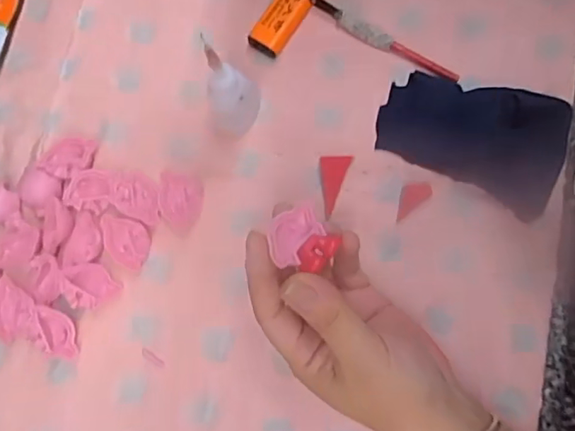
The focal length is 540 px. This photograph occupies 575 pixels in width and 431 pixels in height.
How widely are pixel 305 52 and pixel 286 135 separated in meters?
0.060

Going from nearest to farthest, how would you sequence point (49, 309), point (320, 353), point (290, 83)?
point (320, 353) < point (49, 309) < point (290, 83)

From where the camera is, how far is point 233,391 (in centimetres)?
33.8

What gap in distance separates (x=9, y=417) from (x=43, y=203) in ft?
0.437

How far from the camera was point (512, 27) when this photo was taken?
380 mm

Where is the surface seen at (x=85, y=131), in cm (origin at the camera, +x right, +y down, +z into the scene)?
(-13.5, -5.6, 36.6)

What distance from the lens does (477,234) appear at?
0.346 metres

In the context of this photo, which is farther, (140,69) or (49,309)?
(140,69)

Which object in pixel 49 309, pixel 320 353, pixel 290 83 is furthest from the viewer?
pixel 290 83

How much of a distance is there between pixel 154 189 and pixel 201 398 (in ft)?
0.442

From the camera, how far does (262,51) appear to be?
0.370 meters

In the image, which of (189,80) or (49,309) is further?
(189,80)

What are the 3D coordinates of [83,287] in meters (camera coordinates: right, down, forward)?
(-0.126, 0.044, 0.336)

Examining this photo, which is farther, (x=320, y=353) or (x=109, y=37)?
(x=109, y=37)

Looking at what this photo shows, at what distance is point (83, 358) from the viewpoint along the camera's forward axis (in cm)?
34.1

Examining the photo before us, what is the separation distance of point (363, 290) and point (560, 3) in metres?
0.248

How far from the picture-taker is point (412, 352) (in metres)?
0.262

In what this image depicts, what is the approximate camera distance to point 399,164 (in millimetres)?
352

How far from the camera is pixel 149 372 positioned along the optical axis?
0.339 meters

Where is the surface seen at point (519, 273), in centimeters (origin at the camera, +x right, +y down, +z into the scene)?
(14.7, 3.7, 34.2)

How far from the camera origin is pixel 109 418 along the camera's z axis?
333mm

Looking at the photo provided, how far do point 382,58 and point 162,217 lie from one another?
181 mm

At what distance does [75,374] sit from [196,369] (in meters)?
0.076
